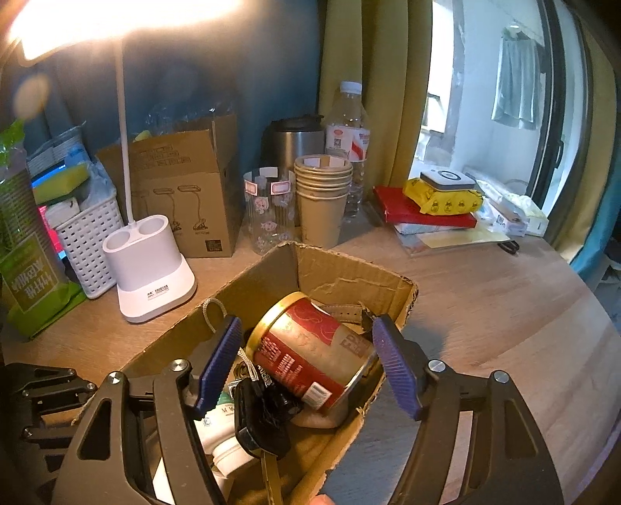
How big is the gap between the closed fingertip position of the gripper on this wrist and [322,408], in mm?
56

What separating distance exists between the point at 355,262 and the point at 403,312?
0.197 feet

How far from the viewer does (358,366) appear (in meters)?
0.120

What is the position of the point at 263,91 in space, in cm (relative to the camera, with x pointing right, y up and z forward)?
(-6.2, 23.4, 28.3)

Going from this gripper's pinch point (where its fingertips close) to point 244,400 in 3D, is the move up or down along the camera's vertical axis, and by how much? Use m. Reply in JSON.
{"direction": "down", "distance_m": 0.053}

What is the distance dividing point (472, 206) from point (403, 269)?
0.624 ft

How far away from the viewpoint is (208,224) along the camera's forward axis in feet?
0.923

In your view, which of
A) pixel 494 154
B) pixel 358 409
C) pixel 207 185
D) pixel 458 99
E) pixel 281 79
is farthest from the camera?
pixel 494 154

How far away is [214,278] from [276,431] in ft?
0.680

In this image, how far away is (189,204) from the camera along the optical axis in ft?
0.860

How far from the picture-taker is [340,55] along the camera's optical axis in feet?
0.843

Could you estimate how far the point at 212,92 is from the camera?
26.3 cm

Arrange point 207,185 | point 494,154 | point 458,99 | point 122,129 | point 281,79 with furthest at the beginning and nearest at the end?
point 494,154 → point 458,99 → point 281,79 → point 207,185 → point 122,129

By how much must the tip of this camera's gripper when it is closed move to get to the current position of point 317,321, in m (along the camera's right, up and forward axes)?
(0.005, -0.002, 0.004)

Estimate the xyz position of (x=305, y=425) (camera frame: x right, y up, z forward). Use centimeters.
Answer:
(-0.1, -11.7, 13.4)

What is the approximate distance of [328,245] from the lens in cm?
32.8

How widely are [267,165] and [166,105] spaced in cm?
18.8

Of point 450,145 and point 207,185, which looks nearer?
point 207,185

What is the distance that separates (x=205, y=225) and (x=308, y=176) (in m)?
0.141

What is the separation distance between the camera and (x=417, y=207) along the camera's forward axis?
36.2 centimetres

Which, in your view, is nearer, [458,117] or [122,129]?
[122,129]

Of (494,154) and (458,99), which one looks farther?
(494,154)

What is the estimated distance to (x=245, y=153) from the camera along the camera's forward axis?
33.7cm

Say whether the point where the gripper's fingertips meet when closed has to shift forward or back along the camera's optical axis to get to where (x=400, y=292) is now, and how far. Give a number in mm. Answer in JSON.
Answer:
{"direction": "forward", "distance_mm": 56}

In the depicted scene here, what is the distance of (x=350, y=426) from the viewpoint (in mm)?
108

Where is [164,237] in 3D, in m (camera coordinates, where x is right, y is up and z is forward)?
(-0.163, 0.020, 0.240)

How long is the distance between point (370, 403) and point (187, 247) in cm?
28.7
